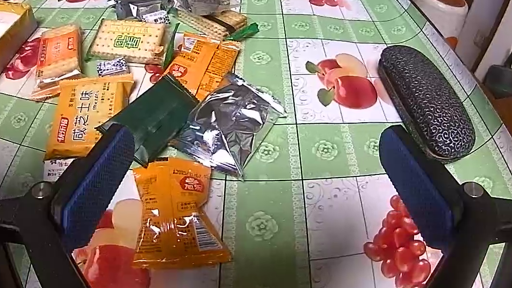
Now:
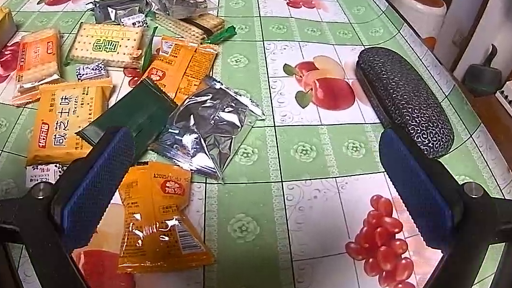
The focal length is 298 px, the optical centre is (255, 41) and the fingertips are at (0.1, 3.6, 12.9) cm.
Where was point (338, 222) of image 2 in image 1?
[357, 222]
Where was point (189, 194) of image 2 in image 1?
[208, 191]
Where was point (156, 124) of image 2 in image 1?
[176, 120]
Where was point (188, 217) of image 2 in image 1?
[206, 214]
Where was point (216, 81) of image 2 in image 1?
[238, 78]
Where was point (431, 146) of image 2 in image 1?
[452, 146]
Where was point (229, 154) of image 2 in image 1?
[250, 152]
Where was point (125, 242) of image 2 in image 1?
[142, 238]
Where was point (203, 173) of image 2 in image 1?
[223, 170]
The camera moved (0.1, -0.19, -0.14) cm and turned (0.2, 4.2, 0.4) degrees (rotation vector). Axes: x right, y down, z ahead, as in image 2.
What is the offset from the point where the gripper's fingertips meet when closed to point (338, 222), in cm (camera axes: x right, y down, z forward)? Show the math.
Same point in image 1: (357, 222)
Lens distortion: too large to triangulate
Estimated depth ≈ 19.0 cm
Right of the camera ≈ 6.4 cm
Down from the camera ≈ 13.8 cm
Offset = (right, down, depth) − fingertips = (6.4, 13.8, 19.0) − (0.1, 3.6, 12.9) = (6.3, 10.2, 6.1) cm
Would the fingertips close on that exact spot? no
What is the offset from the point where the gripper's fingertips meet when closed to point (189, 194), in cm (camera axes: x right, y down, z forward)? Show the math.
Same point in image 1: (208, 191)
Lens distortion: too large to triangulate
Estimated depth ≈ 19.5 cm
Right of the camera ≈ -4.9 cm
Down from the camera ≈ 11.3 cm
Offset = (right, down, depth) − fingertips = (-4.9, 11.3, 19.5) − (0.1, 3.6, 12.9) = (-5.0, 7.7, 6.6) cm
Would the fingertips close on that exact spot? no
